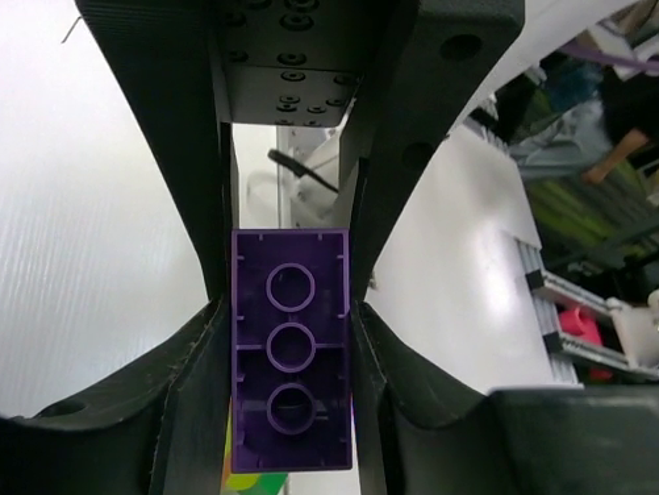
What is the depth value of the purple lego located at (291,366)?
133 mm

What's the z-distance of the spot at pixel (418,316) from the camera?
603 mm

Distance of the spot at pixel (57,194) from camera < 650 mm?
Yes

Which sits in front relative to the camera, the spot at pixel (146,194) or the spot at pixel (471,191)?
The spot at pixel (146,194)

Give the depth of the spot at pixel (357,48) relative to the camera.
128 mm

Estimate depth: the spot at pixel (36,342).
315 mm

